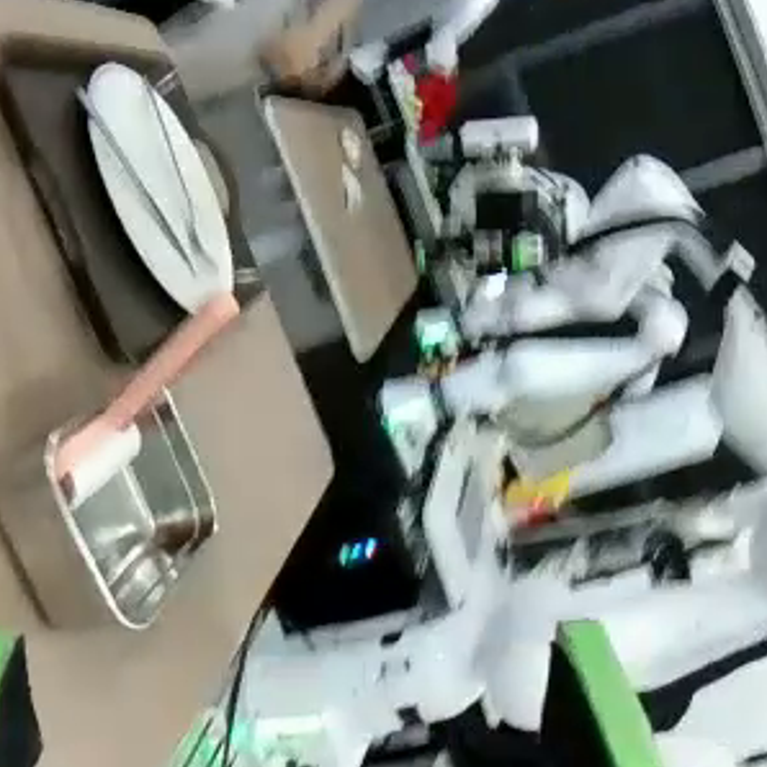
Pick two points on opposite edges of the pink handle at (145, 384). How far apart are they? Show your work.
Actual size ≈ 14.0 cm
Opposite edges: (56, 476), (231, 297)
Apparent size = √((231 − 56)² + (476 − 297)²) = 250 px
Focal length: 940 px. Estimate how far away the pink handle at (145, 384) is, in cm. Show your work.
Distance from the camera = focal length × actual size / apparent size = 940 × 14.0 / 250 = 52.6 cm
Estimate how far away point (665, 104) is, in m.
4.060
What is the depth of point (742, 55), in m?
3.820
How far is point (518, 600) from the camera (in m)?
0.979
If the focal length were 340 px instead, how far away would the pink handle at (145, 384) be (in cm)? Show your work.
Distance from the camera = focal length × actual size / apparent size = 340 × 14.0 / 250 = 19.0 cm
